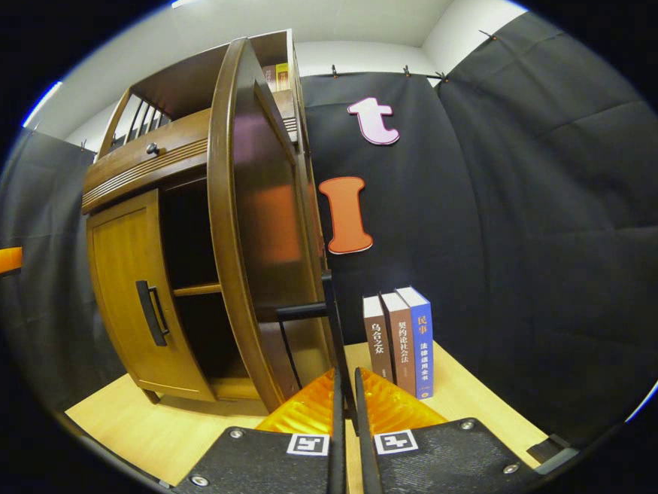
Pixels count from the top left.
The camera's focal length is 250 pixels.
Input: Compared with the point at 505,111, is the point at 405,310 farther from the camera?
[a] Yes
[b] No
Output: [b] No
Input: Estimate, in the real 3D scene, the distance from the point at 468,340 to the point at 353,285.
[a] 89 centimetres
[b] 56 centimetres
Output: [b] 56 centimetres
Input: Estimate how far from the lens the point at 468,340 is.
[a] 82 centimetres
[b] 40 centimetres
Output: [a] 82 centimetres
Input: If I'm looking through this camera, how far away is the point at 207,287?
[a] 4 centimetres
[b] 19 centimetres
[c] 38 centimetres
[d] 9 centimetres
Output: [c] 38 centimetres
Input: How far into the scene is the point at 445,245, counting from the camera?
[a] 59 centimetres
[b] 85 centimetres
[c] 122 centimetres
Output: [b] 85 centimetres
